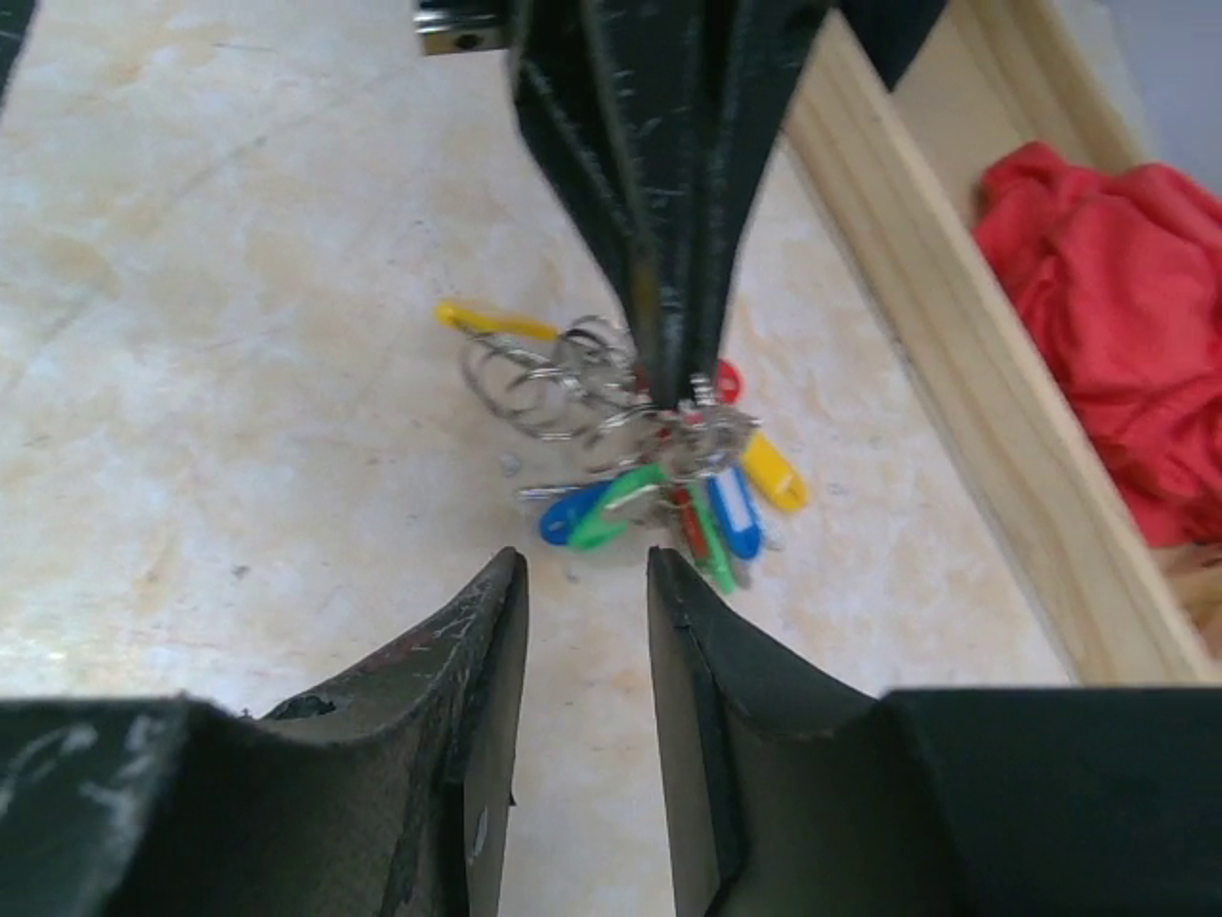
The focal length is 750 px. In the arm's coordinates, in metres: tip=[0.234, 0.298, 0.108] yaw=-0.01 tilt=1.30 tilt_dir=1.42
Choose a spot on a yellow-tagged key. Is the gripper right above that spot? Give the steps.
Yellow-tagged key: at (766, 467)
Where the gripper would land: (453, 640)
Error right in the image ~ 0.117 m
Error up in the image ~ 0.074 m
Image right, in the arm's axes = (cos(yaw), sin(yaw)) = (cos(-0.01), sin(-0.01)) = (1.000, -0.010)
Image up, in the arm's axes = (-sin(yaw), cos(yaw)) = (0.010, 1.000)
Move = error right * image right + error up * image up = 0.117 * (1.000, -0.010) + 0.074 * (0.010, 1.000) = (0.118, 0.073) m
New position = tip + move = (0.234, 0.298) + (0.118, 0.073) = (0.352, 0.371) m
Distance to move = sqrt(0.118**2 + 0.073**2) = 0.139 m
Lined up (within 0.02 m)? 0.139 >= 0.02, so no
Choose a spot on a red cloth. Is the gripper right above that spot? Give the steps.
Red cloth: at (1104, 262)
Where the gripper would land: (453, 640)
Error right in the image ~ 0.267 m
Error up in the image ~ 0.178 m
Image right, in the arm's axes = (cos(yaw), sin(yaw)) = (cos(-0.01), sin(-0.01)) = (1.000, -0.010)
Image up, in the arm's axes = (-sin(yaw), cos(yaw)) = (0.010, 1.000)
Move = error right * image right + error up * image up = 0.267 * (1.000, -0.010) + 0.178 * (0.010, 1.000) = (0.269, 0.175) m
New position = tip + move = (0.234, 0.298) + (0.269, 0.175) = (0.503, 0.473) m
Distance to move = sqrt(0.269**2 + 0.175**2) = 0.321 m
Lined up (within 0.02 m)? 0.321 >= 0.02, so no
